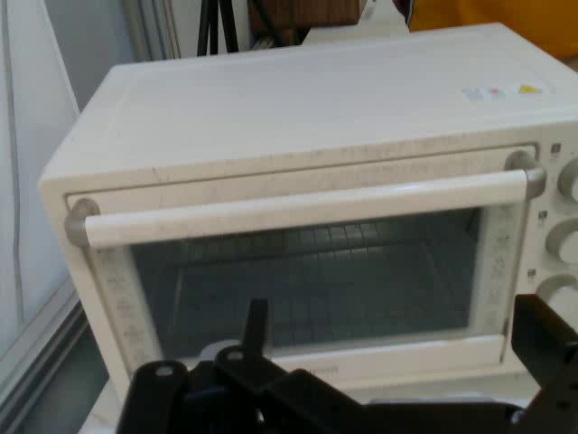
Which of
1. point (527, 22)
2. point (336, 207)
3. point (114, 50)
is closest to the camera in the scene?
point (336, 207)

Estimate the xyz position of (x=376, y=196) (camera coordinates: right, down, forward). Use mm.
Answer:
(67, -15, 424)

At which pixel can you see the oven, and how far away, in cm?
(306, 117), 51.2 cm

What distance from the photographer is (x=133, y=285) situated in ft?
1.684

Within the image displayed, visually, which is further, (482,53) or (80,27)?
(80,27)

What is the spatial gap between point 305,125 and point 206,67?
0.240 meters

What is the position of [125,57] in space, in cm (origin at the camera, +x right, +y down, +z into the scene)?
(-34.0, -32.9, 113.8)

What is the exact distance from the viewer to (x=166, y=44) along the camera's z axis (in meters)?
1.177

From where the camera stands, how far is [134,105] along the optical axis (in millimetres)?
579

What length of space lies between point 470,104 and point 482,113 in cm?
2.2

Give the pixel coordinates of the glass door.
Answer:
[306,280]

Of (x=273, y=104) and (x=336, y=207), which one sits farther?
(x=273, y=104)

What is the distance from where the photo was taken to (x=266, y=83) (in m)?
0.605

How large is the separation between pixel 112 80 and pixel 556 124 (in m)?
0.489

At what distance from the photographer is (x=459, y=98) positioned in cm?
51.4

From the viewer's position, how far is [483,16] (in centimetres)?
77.6

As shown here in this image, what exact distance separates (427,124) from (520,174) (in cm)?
8.8

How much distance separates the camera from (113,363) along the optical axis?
546 millimetres

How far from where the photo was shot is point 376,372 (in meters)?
0.567
